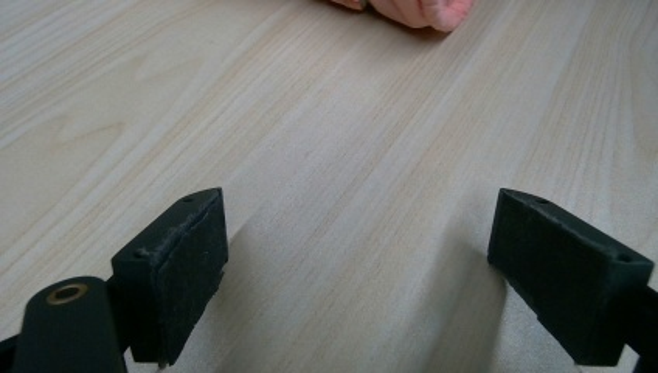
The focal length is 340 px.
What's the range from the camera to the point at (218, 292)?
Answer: 3.9 in
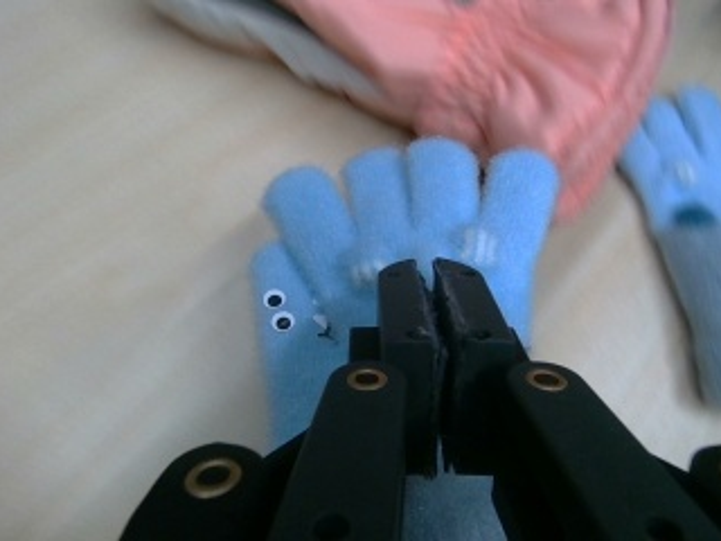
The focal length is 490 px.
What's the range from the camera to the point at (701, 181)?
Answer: 7.0 in
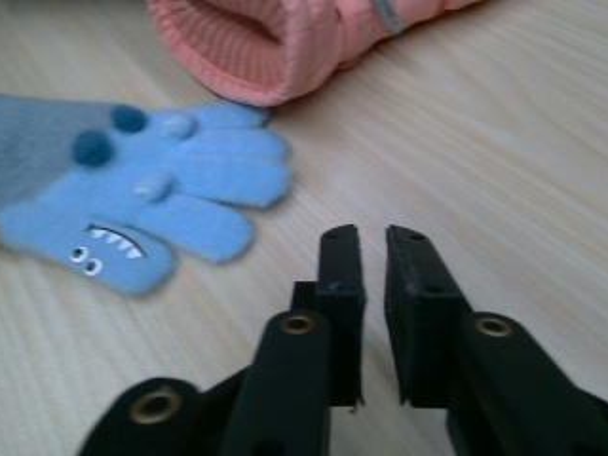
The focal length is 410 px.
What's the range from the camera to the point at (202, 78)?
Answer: 6.9 in
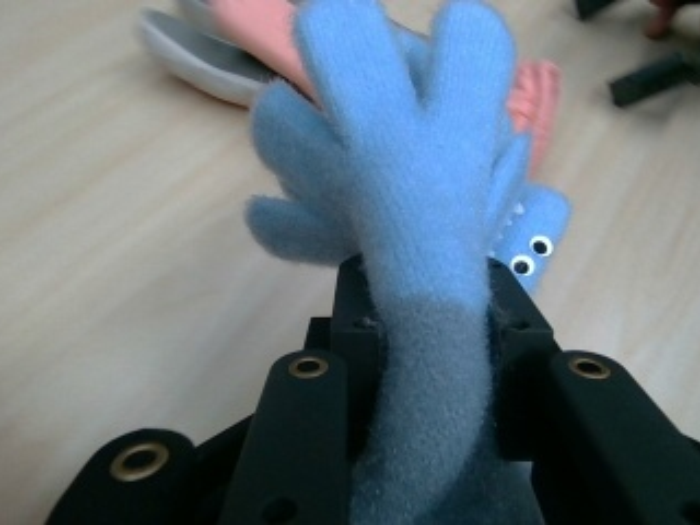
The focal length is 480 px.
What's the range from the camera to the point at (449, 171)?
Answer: 3.4 in
